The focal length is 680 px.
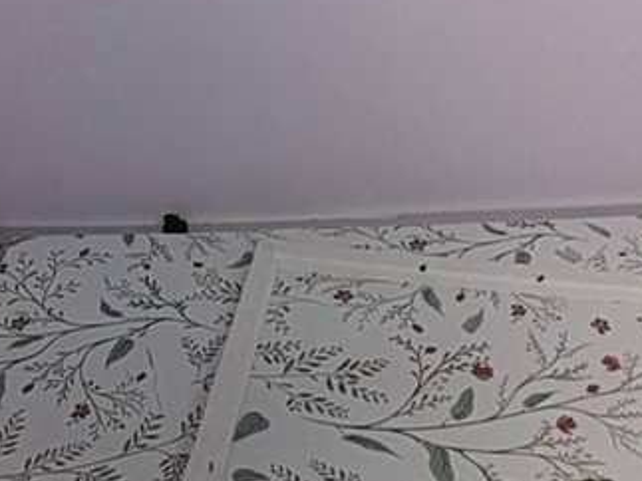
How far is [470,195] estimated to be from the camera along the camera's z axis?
636 millimetres

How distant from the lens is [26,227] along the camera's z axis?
2.001ft

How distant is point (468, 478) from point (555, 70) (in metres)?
0.350

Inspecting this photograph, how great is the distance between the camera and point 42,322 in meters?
0.504

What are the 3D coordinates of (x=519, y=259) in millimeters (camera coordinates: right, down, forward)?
(175, 18, 582)

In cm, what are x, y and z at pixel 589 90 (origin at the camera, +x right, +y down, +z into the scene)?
(24.5, -13.2, 57.3)

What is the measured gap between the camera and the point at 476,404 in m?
0.463

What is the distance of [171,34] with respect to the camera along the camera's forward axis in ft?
1.671

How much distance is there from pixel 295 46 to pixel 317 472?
1.059 feet

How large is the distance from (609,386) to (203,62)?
15.96 inches

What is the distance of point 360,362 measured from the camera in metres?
0.490

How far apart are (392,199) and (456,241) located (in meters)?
0.074

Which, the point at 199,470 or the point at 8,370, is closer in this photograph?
the point at 199,470

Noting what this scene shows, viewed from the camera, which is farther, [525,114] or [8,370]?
[525,114]

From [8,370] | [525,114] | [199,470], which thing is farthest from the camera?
[525,114]

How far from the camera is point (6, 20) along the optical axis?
483mm

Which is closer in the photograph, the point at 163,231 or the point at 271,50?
the point at 271,50

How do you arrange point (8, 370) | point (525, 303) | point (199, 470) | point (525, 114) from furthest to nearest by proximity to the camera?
point (525, 114) → point (525, 303) → point (8, 370) → point (199, 470)

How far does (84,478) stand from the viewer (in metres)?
0.403

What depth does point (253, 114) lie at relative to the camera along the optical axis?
56.3cm

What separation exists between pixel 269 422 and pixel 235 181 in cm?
23.9

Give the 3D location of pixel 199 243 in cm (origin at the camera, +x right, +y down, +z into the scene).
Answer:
(-10.6, 0.3, 58.5)

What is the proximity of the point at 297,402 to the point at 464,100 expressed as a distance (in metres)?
0.293
